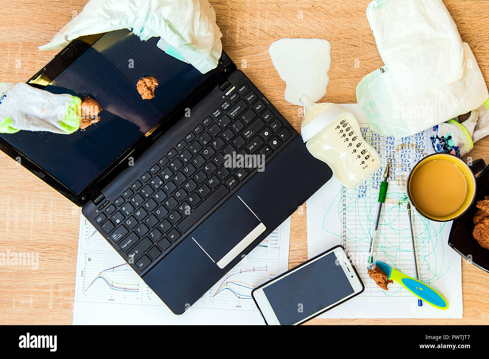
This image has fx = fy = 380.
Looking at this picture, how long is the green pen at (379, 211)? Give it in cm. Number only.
13.8
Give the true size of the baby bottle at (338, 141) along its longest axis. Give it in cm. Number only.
13.9
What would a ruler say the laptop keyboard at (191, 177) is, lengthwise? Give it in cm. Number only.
26.9
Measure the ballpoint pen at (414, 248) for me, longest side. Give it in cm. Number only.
14.1
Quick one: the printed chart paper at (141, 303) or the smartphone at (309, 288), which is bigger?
printed chart paper
